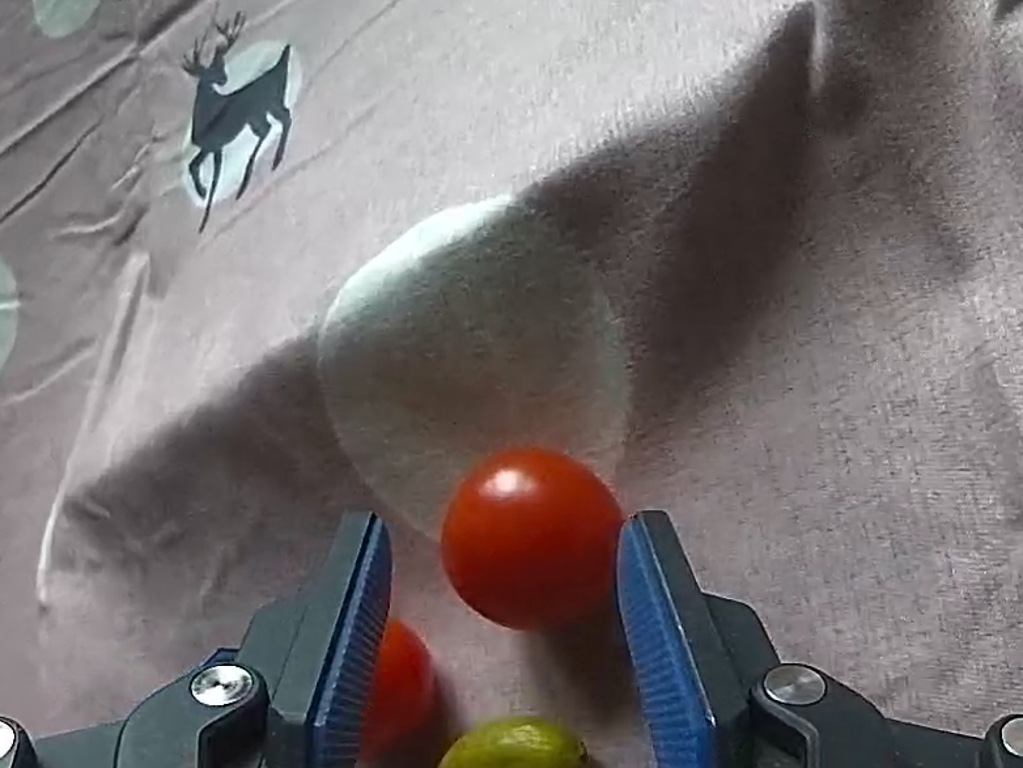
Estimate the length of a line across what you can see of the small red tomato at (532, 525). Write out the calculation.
Physical span ≈ 3.1 cm
Endpoints: (515, 628), (545, 449)
Span in the image = √((545 − 515)² + (628 − 449)²) = 181 px
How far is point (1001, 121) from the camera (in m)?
0.10
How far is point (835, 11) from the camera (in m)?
0.11
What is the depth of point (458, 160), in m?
0.18
